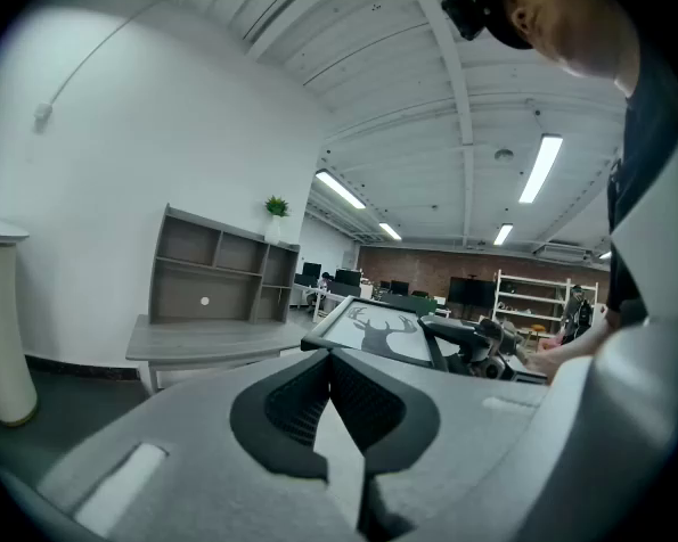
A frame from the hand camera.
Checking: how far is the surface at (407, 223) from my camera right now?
4.3m
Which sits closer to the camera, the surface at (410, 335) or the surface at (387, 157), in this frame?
the surface at (410, 335)
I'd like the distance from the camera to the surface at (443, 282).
4.6m
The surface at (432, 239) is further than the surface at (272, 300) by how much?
3.5m
